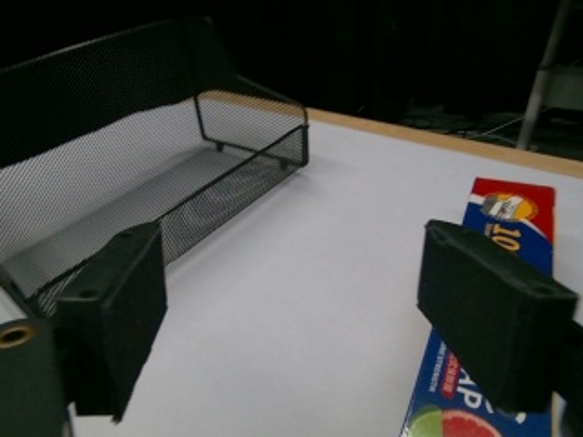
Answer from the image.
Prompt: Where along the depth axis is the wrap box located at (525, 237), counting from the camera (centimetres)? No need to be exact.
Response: 26 cm

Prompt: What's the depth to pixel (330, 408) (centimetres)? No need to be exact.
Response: 23 cm

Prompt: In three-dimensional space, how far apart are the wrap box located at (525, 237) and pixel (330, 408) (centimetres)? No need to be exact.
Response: 16 cm

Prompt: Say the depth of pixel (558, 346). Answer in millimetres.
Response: 70 mm

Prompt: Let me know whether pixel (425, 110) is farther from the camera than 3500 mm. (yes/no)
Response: no

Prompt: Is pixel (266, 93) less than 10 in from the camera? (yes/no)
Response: no

